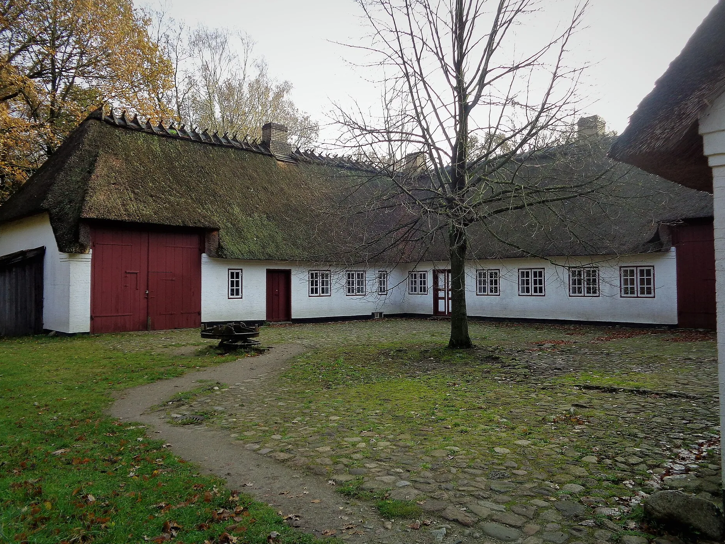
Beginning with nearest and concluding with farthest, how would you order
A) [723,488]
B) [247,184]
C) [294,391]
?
[723,488], [294,391], [247,184]

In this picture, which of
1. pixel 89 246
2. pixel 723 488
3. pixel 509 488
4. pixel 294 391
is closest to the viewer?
pixel 723 488

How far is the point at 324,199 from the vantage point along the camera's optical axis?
23016 mm

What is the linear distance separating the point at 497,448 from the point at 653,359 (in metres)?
7.22

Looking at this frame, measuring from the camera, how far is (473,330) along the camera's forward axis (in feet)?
58.1

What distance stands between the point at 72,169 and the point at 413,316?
1489 centimetres

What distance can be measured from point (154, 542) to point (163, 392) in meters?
5.22

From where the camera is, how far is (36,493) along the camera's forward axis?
13.8 feet

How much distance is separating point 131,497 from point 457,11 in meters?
10.8

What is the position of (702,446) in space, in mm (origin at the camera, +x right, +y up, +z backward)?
(3312, -1700, -5070)

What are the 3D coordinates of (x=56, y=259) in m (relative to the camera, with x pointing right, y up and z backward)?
(-9.47, 0.40, -16.36)

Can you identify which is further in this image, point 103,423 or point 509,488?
point 103,423

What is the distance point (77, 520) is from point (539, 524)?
3.24 metres

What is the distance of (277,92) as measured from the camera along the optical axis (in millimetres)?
35232

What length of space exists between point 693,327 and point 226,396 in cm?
1519

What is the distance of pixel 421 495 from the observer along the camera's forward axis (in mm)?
4169

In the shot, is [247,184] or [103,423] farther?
[247,184]

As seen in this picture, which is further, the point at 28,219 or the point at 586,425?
the point at 28,219

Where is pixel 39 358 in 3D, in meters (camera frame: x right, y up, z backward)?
(-7.03, -1.88, -11.56)

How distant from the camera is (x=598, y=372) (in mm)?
9280

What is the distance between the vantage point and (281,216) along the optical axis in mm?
21417

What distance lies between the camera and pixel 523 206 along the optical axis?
412 inches

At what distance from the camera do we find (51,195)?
54.2 feet
